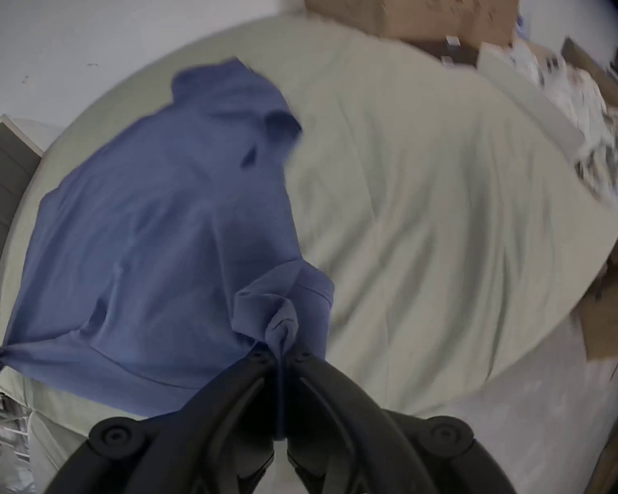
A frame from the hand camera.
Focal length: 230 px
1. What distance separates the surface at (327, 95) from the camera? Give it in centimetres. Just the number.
27.9
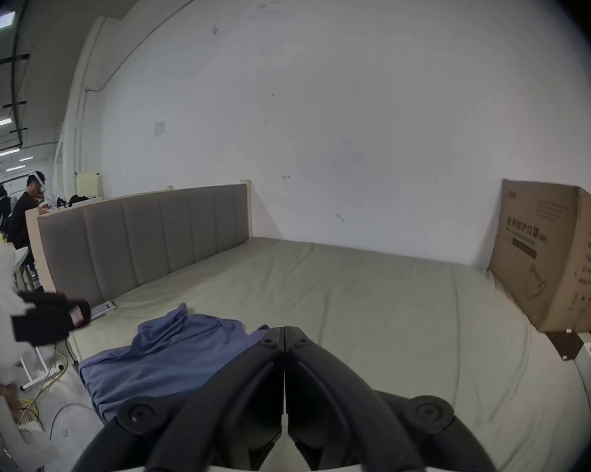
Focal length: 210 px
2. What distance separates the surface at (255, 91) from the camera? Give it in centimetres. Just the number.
113.0
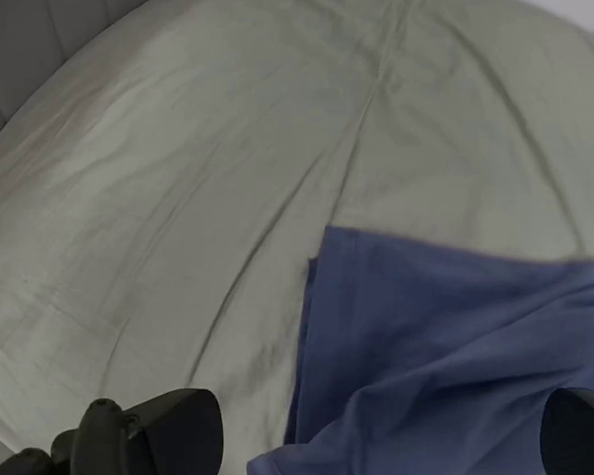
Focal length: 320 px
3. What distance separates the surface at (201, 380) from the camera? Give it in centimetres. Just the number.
15.9
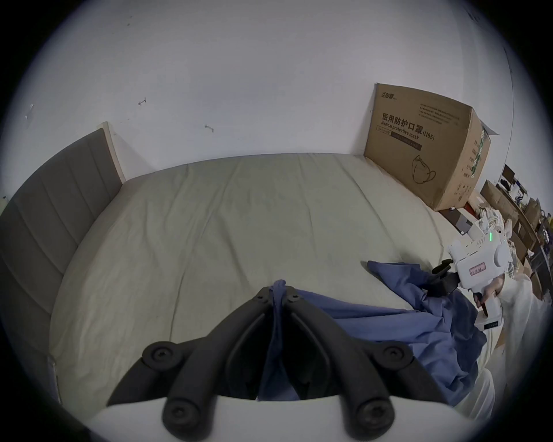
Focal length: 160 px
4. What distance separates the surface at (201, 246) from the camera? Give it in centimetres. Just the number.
34.5
